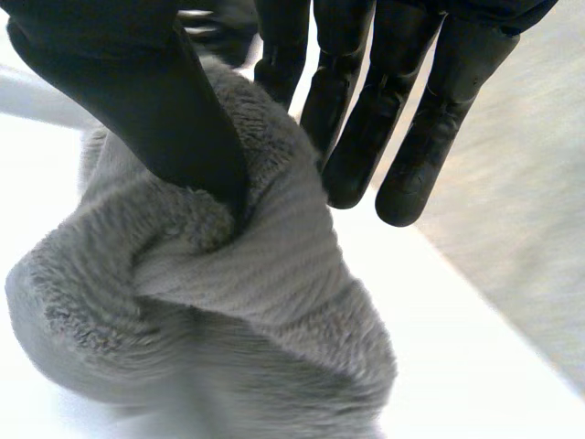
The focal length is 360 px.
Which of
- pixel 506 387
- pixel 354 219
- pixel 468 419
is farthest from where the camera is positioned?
pixel 354 219

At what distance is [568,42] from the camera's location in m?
0.557

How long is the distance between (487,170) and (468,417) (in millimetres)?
423

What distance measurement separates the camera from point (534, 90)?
581mm

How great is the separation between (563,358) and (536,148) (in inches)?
12.73

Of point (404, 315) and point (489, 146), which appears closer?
point (404, 315)

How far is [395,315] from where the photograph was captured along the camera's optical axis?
0.420m

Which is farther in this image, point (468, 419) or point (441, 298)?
point (441, 298)

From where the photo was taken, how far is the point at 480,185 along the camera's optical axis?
624 mm

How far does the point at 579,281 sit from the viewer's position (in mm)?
523

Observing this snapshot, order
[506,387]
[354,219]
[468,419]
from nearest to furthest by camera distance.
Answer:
[468,419] → [506,387] → [354,219]

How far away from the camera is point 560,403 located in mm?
504

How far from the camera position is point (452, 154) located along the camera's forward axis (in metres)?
0.660

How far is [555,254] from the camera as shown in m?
0.545

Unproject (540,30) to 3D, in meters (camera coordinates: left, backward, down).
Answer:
(-0.410, -0.582, -0.303)

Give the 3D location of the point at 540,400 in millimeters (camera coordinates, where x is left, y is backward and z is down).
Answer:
(-336, -476, 245)

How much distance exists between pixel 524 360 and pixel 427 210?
0.287 m

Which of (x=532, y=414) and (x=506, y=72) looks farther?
(x=506, y=72)

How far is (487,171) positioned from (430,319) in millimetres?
307

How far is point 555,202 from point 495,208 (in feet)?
0.270

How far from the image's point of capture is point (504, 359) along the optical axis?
1.660ft

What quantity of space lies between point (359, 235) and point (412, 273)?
0.102 meters

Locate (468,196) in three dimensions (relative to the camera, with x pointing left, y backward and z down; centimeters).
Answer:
(-31.8, -63.7, -3.6)
